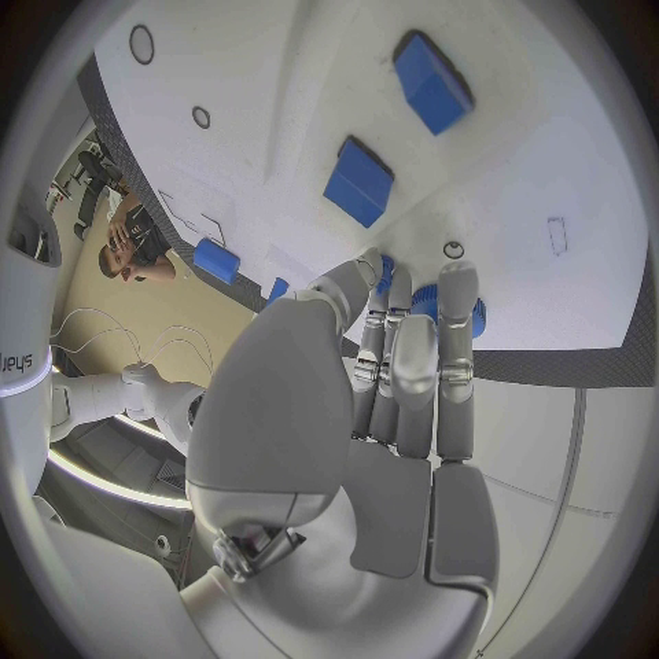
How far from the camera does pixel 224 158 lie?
0.264 ft

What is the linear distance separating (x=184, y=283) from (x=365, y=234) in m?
1.867

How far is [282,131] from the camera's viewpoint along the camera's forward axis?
2.46 inches

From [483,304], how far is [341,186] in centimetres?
11.4

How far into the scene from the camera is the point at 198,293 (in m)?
1.384

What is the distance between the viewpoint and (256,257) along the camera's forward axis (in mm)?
201

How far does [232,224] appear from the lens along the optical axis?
0.462ft

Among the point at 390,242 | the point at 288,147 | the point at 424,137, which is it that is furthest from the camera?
the point at 390,242

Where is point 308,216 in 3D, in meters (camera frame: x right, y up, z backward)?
(-0.015, 0.057, -0.106)

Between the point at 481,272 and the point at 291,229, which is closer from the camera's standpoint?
the point at 481,272

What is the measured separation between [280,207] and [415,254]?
0.089 m

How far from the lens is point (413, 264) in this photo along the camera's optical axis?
10.7 centimetres

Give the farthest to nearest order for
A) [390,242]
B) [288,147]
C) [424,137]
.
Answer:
[390,242]
[288,147]
[424,137]

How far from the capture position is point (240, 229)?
15.6 cm

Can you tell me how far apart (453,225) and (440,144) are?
0.036 meters

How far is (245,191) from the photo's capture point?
0.104m

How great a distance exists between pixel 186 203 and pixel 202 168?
3.9 centimetres

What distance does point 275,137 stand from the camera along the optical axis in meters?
0.065

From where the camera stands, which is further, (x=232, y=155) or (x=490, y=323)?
(x=490, y=323)

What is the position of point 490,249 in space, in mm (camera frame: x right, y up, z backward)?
(77, 32, -68)

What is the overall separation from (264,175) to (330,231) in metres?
0.049

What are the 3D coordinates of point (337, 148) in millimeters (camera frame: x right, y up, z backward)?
(2, 59, -61)

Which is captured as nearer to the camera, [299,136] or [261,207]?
[299,136]
